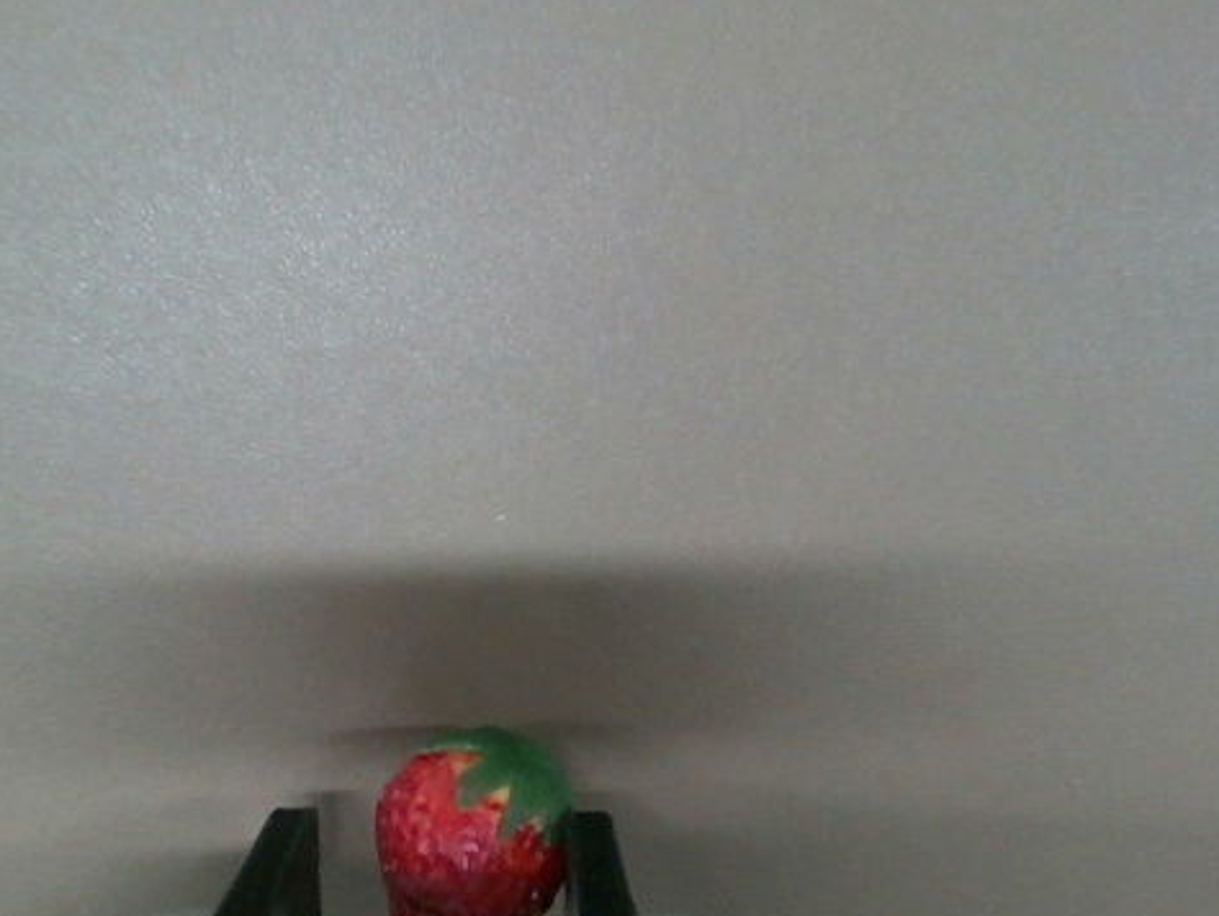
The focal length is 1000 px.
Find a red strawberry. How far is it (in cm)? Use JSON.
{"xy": [474, 814], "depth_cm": 14.3}
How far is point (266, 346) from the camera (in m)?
0.162
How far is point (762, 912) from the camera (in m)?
0.172
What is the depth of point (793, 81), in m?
0.165
